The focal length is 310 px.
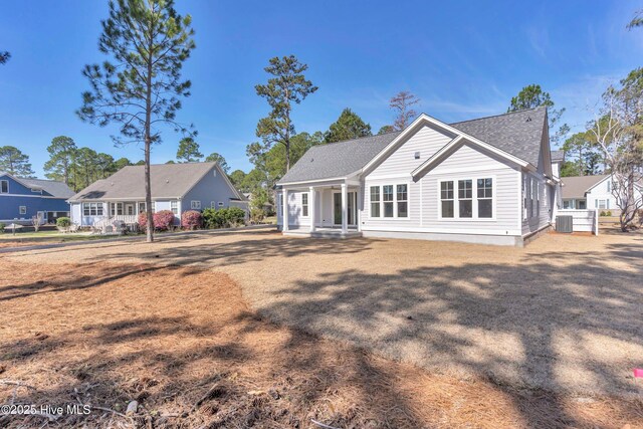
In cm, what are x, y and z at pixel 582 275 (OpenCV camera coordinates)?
(561, 132, 657)

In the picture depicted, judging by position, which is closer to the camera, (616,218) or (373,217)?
(373,217)

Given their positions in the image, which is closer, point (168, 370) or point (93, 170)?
point (168, 370)

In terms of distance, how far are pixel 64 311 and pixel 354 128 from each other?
1409 inches

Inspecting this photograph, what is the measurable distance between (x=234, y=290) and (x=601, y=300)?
6164 millimetres

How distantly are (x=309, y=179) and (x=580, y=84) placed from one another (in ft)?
61.0

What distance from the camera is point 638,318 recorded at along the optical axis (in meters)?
4.08

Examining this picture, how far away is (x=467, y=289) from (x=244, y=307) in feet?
12.9

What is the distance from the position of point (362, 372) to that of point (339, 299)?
2.31 metres

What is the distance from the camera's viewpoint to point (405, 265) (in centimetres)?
787

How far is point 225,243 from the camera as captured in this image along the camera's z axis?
13797mm

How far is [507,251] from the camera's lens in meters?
10.1

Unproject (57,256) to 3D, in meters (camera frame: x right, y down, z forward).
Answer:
(-8.78, 1.40, 10.18)

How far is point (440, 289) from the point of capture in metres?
5.59

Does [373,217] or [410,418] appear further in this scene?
[373,217]

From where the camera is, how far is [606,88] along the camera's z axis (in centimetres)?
1847

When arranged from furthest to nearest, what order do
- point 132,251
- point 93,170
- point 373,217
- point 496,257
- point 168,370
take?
point 93,170
point 373,217
point 132,251
point 496,257
point 168,370

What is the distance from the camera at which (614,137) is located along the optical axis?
59.7 feet

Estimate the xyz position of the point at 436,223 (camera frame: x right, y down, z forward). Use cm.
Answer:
(491, 39, 1304)

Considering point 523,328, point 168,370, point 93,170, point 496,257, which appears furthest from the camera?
point 93,170

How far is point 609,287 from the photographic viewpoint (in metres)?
5.59

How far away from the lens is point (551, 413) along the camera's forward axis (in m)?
2.24

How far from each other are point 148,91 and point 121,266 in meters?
9.81
